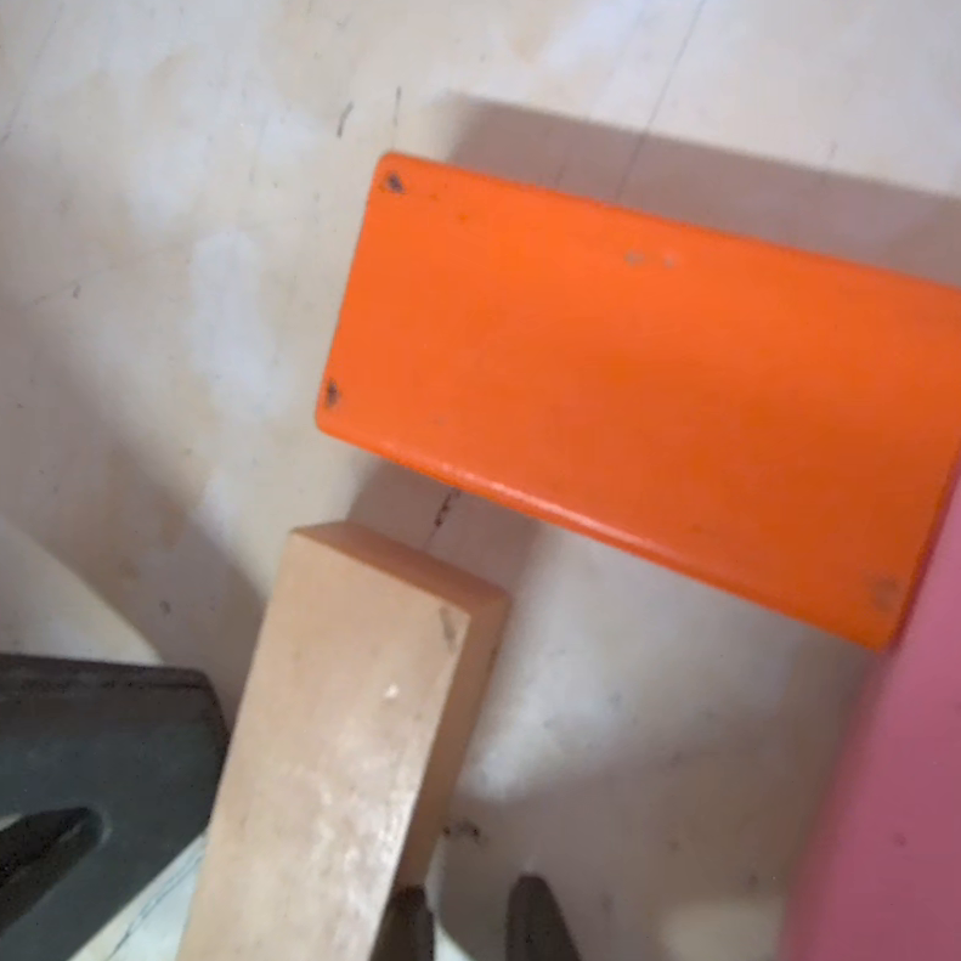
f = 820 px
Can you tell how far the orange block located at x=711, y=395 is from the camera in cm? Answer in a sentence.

Along the camera's viewing axis, the orange block located at x=711, y=395 is 7.3 centimeters out.

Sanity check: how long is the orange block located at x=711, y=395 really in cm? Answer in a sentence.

Based on the photo, the length of the orange block located at x=711, y=395 is estimated at 5.8 centimeters.

